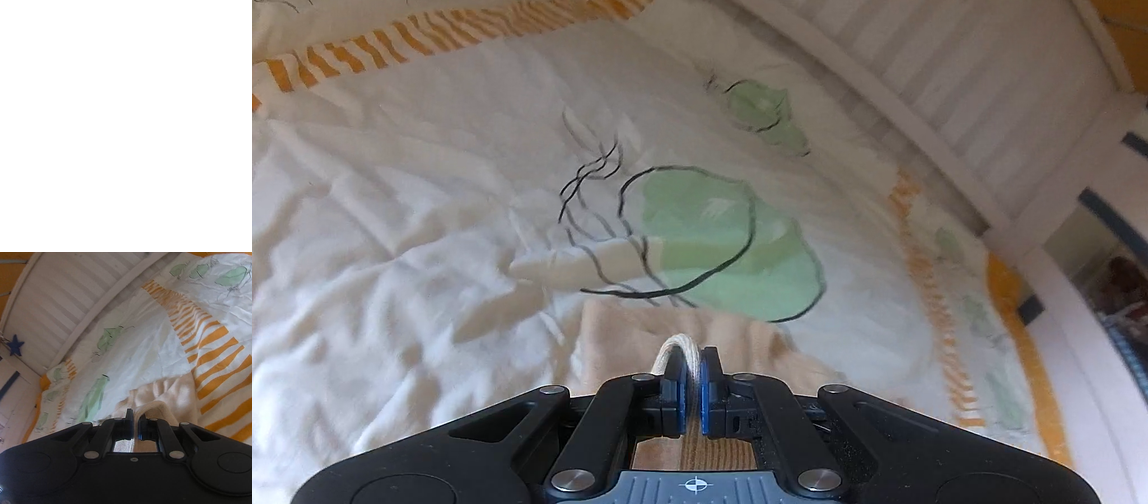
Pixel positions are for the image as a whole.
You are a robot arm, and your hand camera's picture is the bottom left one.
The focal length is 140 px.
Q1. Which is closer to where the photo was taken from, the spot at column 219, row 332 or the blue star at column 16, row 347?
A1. The spot at column 219, row 332.

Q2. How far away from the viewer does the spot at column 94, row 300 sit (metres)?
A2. ~0.976 metres.

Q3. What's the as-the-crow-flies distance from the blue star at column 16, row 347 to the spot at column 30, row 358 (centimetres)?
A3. ~20.8 centimetres.

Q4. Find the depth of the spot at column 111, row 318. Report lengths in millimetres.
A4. ~913 millimetres.

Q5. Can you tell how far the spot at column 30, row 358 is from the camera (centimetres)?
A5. ~126.2 centimetres.

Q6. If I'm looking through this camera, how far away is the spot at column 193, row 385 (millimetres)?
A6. ~189 millimetres.

